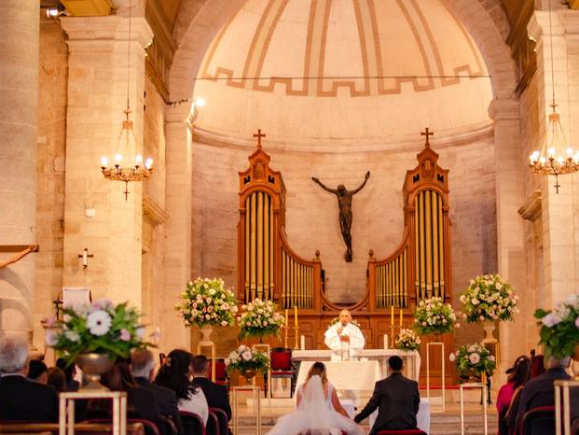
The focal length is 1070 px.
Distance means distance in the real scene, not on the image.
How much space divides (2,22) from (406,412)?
19.2 feet

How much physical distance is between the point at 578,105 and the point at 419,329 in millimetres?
4330

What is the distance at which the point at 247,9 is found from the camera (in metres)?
23.8

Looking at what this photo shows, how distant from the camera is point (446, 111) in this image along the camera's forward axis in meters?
24.5

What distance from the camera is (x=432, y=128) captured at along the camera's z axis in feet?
80.9

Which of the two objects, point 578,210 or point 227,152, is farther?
point 227,152

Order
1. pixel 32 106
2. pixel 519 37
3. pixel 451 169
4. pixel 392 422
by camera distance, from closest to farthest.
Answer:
1. pixel 392 422
2. pixel 32 106
3. pixel 519 37
4. pixel 451 169

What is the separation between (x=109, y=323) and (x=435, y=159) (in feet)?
54.9

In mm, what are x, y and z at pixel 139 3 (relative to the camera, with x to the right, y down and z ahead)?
(-2291, -3268, 16351)

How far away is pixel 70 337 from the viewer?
6021mm

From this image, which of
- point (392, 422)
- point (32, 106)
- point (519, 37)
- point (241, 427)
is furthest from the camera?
point (519, 37)

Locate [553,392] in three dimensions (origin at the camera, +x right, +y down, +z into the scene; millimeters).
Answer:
(1766, 1171, 7103)

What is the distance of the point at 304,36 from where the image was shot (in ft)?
81.0

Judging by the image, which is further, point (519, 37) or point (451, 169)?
point (451, 169)

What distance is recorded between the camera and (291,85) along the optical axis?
2505 centimetres

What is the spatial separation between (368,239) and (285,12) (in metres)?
5.55

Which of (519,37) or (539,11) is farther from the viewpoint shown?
(519,37)

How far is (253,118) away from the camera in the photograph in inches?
973

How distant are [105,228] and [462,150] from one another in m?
10.6

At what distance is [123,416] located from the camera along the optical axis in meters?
5.63

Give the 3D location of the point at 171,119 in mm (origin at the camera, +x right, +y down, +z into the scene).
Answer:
(-2235, -1858, 20220)

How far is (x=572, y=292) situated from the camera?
1464 centimetres

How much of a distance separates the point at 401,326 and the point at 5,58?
37.8 feet
